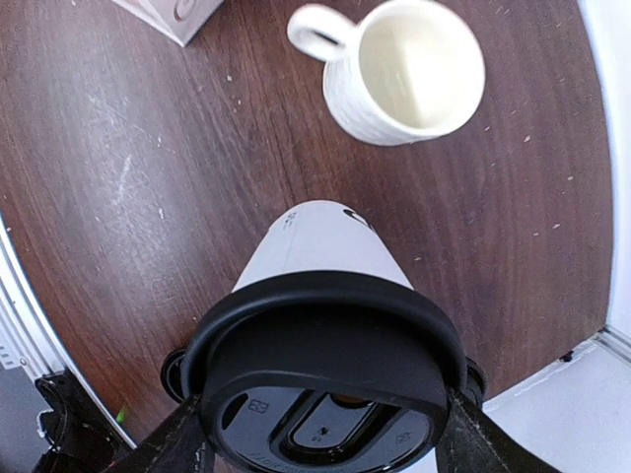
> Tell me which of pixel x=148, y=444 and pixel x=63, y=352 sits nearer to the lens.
Checking pixel x=148, y=444 against pixel x=63, y=352, the one with less depth is pixel x=148, y=444.
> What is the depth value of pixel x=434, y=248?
Seen from the camera, pixel x=434, y=248 lies at a depth of 305 millimeters.
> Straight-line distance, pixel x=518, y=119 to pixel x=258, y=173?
The 3D distance between pixel x=518, y=119 and pixel x=258, y=173 comes to 259 millimeters.
